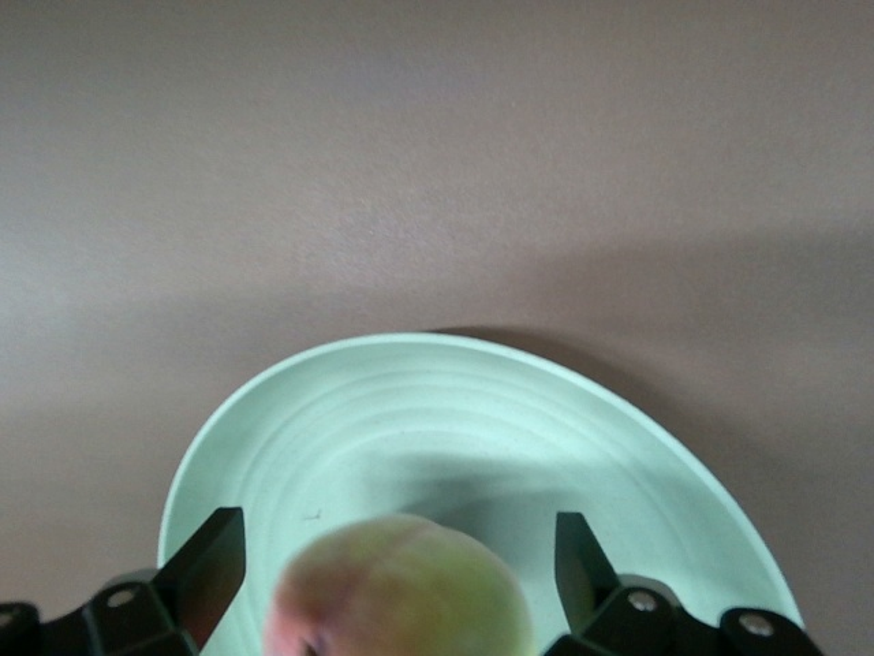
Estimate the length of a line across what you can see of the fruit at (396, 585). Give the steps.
True size ~ 7.0 cm
Edge pixels: (277, 585), (518, 585)
Apparent size = 518 - 277 = 241 px
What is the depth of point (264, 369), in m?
0.22
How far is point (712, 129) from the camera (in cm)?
15.7
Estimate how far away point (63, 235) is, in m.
0.24
